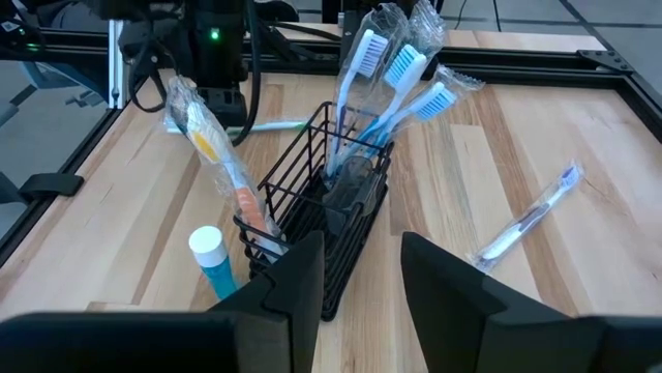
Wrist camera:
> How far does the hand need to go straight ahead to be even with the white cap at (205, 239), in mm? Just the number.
104
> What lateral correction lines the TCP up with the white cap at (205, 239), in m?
left by 0.096
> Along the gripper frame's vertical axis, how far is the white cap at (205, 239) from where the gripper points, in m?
down by 0.057
